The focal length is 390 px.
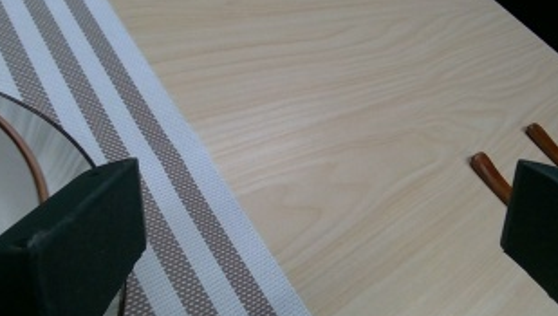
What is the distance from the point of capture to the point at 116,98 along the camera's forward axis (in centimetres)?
22.4

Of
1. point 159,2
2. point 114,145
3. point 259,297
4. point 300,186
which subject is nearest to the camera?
point 259,297

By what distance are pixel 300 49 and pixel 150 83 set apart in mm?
125

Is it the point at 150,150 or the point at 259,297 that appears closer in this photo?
the point at 259,297

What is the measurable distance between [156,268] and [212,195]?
4.6 centimetres

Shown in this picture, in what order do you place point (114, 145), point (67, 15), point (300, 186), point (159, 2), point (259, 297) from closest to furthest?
point (259, 297)
point (114, 145)
point (300, 186)
point (67, 15)
point (159, 2)

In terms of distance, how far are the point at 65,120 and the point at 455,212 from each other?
24.0cm

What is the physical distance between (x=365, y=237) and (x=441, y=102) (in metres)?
0.168

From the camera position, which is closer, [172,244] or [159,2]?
[172,244]

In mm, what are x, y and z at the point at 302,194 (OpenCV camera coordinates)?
(14, 21, 226)

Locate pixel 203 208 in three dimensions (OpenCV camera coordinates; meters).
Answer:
(-0.038, 0.026, 0.201)

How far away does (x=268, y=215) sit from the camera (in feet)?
0.691

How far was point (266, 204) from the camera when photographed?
0.701ft

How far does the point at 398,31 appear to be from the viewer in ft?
1.246

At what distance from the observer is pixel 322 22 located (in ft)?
1.127

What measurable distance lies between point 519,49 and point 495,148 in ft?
0.694

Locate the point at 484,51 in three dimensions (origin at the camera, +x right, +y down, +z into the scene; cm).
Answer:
(22.6, -11.7, 41.9)

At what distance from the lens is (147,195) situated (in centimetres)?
19.5

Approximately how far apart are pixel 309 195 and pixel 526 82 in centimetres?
32.1

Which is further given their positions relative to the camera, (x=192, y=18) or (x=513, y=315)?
(x=192, y=18)

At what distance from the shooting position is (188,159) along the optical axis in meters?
0.215

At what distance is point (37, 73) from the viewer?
0.217 meters

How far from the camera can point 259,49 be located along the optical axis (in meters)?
0.292
